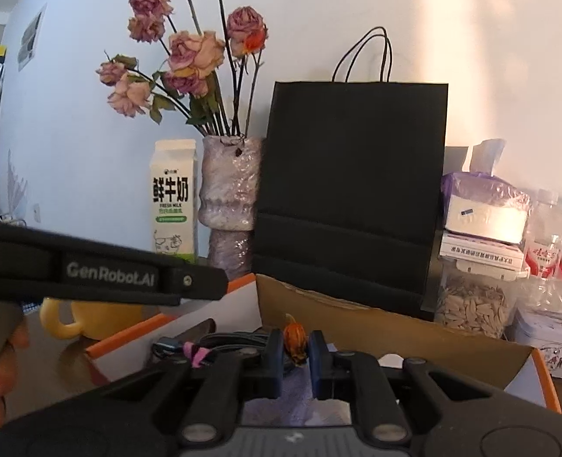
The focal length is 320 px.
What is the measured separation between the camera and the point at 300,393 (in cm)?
20.9

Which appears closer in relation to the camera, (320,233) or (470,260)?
(470,260)

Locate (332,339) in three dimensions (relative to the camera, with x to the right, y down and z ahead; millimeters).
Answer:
(56, 122, 340)

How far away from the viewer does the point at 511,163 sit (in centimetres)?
38.6

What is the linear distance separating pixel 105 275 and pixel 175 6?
0.824 m

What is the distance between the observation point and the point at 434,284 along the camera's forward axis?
0.389 m

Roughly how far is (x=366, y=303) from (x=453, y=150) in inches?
10.49

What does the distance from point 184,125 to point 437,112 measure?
53.1 centimetres

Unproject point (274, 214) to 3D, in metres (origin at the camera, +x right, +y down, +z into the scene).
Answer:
(-0.010, -0.020, 0.473)

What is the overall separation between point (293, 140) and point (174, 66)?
0.662ft

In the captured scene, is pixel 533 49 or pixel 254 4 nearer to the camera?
pixel 533 49

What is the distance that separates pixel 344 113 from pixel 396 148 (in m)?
0.085

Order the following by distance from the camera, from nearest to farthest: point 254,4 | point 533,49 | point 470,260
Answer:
point 470,260
point 533,49
point 254,4

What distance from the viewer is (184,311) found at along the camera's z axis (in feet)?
0.934

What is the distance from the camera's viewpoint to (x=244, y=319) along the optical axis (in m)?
0.361

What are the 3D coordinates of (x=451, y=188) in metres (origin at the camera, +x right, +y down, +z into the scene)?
(0.188, -0.048, 0.322)

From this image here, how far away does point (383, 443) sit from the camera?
4.8cm

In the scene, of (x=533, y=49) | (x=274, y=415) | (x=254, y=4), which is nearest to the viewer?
(x=274, y=415)

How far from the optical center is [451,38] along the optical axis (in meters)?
0.398

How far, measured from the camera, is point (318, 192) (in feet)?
1.421

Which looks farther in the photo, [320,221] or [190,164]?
[190,164]

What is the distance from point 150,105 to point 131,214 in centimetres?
41.9

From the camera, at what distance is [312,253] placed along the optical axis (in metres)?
0.450
